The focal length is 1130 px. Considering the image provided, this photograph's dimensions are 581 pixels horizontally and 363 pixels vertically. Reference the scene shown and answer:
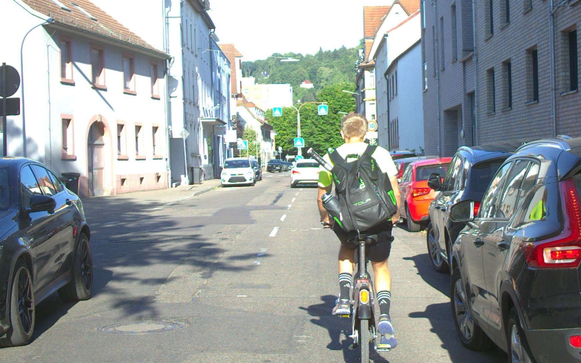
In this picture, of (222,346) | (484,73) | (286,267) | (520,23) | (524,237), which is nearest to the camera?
(524,237)

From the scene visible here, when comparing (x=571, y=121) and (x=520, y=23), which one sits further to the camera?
(x=520, y=23)

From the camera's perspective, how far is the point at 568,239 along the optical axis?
6.02 m

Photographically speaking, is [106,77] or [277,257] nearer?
[277,257]

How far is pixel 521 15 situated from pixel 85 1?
29813mm

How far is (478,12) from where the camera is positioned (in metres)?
37.1

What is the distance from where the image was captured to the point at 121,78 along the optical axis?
49.7 m

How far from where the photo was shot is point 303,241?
20.2m

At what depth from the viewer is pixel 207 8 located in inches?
2900

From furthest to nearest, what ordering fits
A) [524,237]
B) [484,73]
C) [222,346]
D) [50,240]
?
1. [484,73]
2. [50,240]
3. [222,346]
4. [524,237]

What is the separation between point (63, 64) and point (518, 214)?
37636mm

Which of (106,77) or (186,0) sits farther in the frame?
(186,0)

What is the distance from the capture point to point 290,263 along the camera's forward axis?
53.7 feet

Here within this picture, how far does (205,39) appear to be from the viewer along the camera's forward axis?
2911 inches

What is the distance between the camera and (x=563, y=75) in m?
22.9

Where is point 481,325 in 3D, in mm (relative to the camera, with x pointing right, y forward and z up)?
(1522, 9070, -1140)

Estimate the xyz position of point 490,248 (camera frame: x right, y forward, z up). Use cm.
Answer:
(136, 772, -45)

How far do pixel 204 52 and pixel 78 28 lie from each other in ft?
94.8

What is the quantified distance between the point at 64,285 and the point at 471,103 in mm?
29496

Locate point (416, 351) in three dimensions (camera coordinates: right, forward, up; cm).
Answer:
(102, 920, -137)

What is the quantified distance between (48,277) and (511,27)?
21.4m

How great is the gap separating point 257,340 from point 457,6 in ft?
108

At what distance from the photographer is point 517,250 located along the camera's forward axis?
662 centimetres
